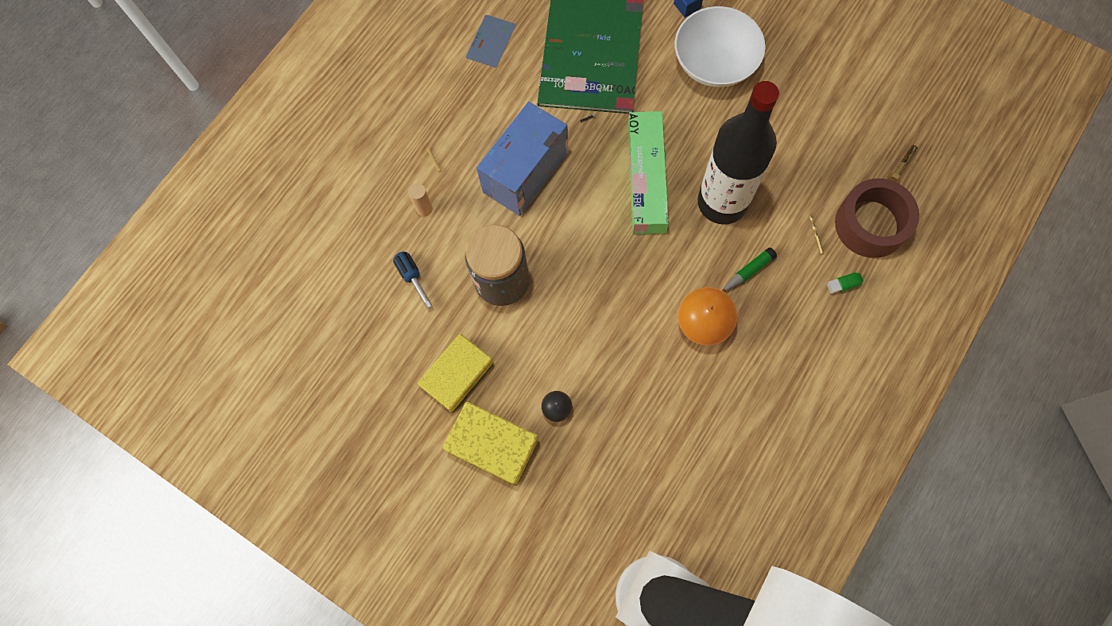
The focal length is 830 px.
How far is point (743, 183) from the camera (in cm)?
109.9
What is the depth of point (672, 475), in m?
1.129
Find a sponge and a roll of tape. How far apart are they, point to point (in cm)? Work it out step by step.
Sponge: at (456, 372), depth ≈ 114.7 cm
Roll of tape: at (886, 198), depth ≈ 121.2 cm
Offset across the image ≈ 67.0 cm
Depth offset = 121.2 − 114.7 = 6.5 cm
Total distance = √(offset across the image² + depth offset²) = √(67.0² + 6.5²) = 67.3 cm
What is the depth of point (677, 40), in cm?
126.9
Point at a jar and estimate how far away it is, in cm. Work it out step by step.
Location: (497, 264)
Opposite edges: (470, 274), (525, 255)
Span in pixels = √((525 − 470)² + (274 − 255)²) = 58 px
Real span ≈ 7.6 cm
Distance from the camera = focal length × real span ÷ span in pixels = 830 × 7.6 ÷ 58 = 108.8 cm
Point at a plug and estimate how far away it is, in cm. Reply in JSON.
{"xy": [845, 283], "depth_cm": 118.2}
